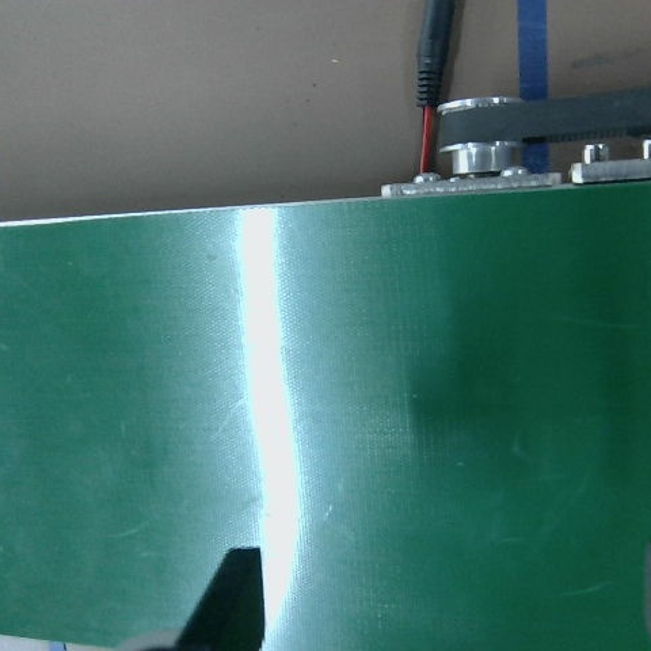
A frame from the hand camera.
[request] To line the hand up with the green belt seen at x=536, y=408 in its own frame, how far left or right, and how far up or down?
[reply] 2.6 cm right, then 3.3 cm up
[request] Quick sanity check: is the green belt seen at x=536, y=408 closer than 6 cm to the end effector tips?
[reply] yes
